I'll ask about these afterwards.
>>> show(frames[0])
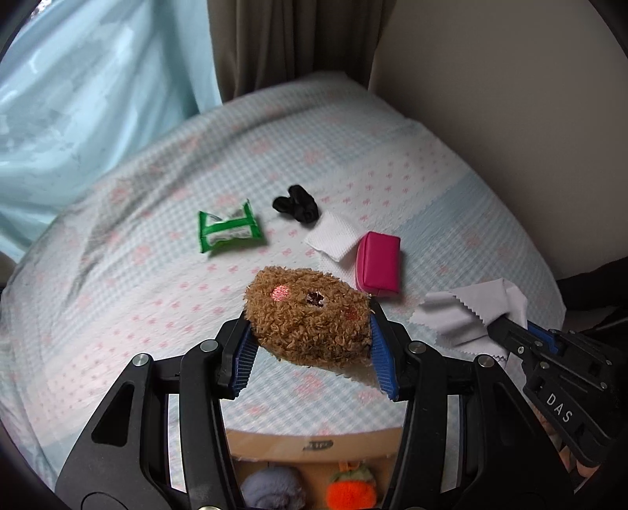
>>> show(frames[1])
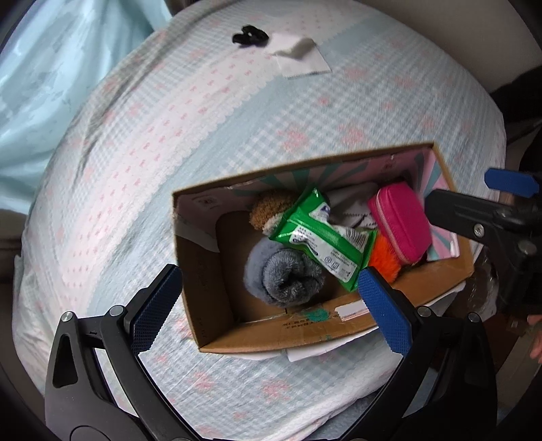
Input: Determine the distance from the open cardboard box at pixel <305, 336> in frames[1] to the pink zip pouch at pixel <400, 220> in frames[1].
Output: 0.160 m
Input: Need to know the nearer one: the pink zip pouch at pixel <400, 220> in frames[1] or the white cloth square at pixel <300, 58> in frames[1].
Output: the pink zip pouch
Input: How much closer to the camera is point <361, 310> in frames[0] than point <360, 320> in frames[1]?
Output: 0.064 m
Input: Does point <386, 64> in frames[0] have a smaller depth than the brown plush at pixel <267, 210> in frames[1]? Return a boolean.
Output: false
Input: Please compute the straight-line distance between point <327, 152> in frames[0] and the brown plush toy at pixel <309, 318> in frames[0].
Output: 0.472 m
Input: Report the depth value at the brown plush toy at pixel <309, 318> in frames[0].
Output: 0.092 m
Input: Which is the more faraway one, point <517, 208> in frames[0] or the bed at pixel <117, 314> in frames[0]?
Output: point <517, 208> in frames[0]
